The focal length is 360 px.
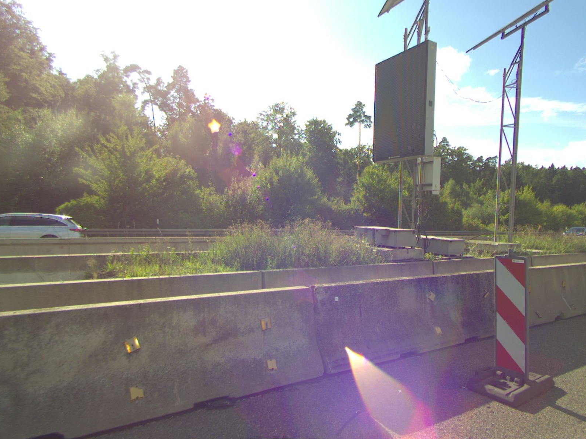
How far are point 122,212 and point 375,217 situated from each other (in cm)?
2306

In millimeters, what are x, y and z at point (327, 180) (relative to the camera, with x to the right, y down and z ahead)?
(7271, -7948, 76123)

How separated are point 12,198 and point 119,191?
18979mm

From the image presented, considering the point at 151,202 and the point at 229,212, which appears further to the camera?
the point at 229,212

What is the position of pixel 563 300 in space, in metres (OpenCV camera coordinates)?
(4.65, 1.34, 6.36)

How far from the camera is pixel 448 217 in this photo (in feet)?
139

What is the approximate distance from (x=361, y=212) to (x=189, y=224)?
16.7m

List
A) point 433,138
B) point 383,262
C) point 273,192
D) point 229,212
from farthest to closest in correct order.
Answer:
point 273,192 → point 229,212 → point 433,138 → point 383,262

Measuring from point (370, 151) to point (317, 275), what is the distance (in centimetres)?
369

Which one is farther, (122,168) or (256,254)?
(122,168)

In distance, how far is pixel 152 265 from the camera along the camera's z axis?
494 centimetres

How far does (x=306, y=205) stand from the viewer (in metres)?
31.7

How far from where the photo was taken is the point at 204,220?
26.5m

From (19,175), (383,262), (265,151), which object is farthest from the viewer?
(265,151)

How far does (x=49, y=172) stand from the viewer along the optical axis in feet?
111

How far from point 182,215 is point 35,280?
2099cm

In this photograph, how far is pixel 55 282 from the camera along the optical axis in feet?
16.4

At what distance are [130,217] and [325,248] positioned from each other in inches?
881

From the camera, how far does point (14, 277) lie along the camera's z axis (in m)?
4.78

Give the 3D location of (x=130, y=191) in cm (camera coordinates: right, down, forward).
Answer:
(-1060, -178, 2319)

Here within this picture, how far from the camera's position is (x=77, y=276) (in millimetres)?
5127

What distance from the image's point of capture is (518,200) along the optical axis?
5022 cm

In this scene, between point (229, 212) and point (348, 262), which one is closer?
point (348, 262)
